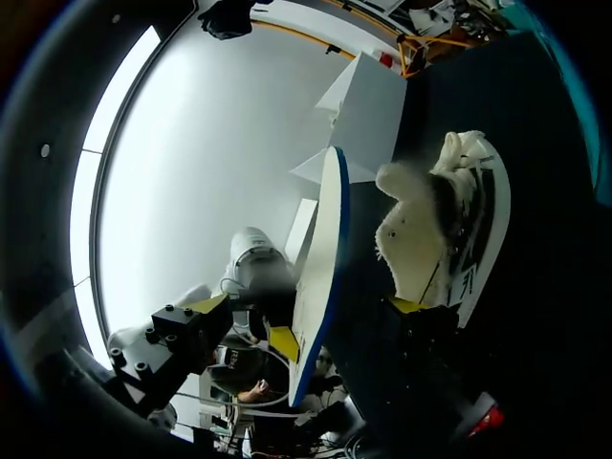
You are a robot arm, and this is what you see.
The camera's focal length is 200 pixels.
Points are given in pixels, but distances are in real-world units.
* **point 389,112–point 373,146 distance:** 10.1 centimetres
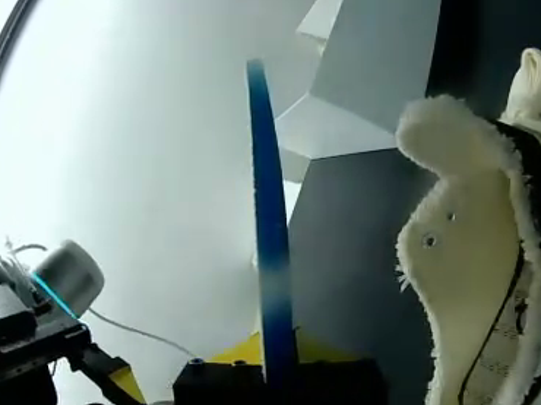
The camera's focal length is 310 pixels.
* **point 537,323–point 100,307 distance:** 182.7 centimetres
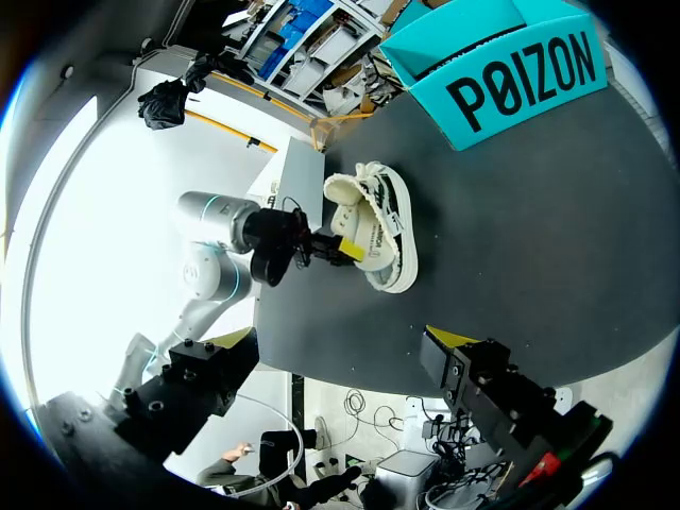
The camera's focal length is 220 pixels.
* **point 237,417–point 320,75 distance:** 303.2 centimetres
